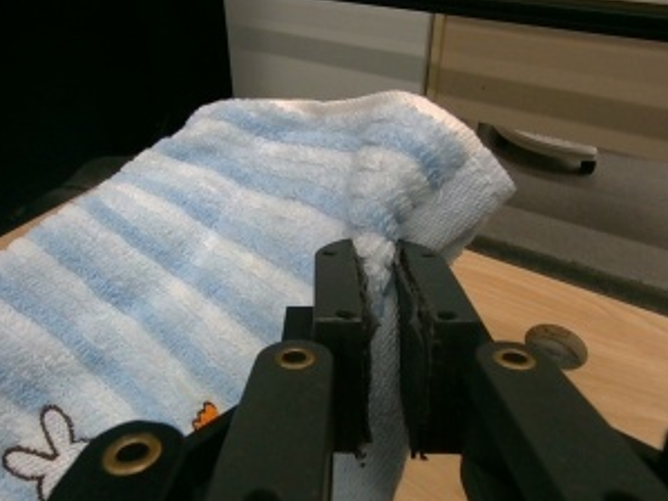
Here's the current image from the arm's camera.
Operator: Depth to the surface at [577, 273], please. Measure in cm. Return JSON.
Robot: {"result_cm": 134.9}
Operator: Next, the distance between the surface at [150, 133] and the towel at [226, 240]. Measure in cm. Return JSON.
Robot: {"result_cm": 167.7}
Operator: Find the depth of the towel at [226, 240]. Measure in cm. Return JSON.
Robot: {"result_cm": 15.9}
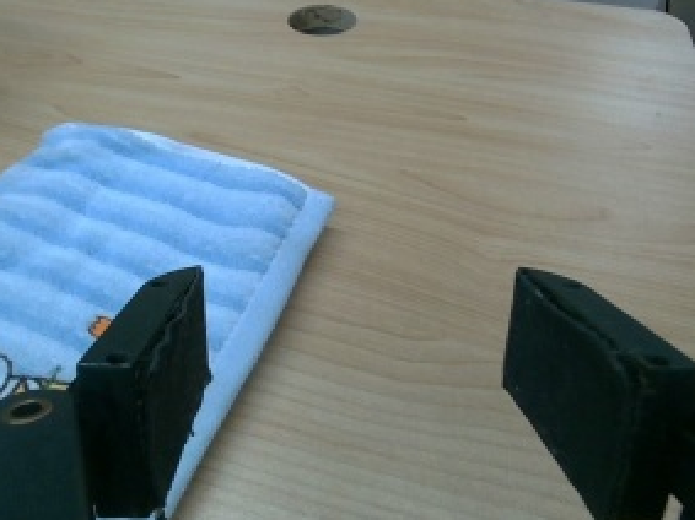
Operator: Depth to the grommet at [322, 20], please. Measure in cm. Return JSON.
Robot: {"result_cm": 38.4}
Operator: Next, the distance between the towel at [38, 307] and the grommet at [322, 20]. Measure in cm. Return JSON.
Robot: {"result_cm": 28.9}
Operator: Find the depth of the surface at [539, 459]. Measure in cm. Return JSON.
Robot: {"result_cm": 17.6}
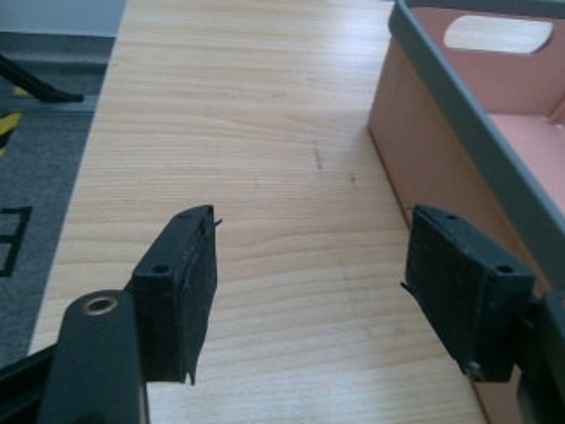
Operator: Depth to the tub at [516, 177], please. Measure in cm. Return JSON.
Robot: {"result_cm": 13.5}
Operator: Next, the distance between the surface at [548, 271] and the tub at [516, 177]. Measure in cm. Return JSON.
Robot: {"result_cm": 3.4}
Operator: Find the depth of the surface at [401, 299]. Measure in cm. Return JSON.
Robot: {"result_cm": 19.9}
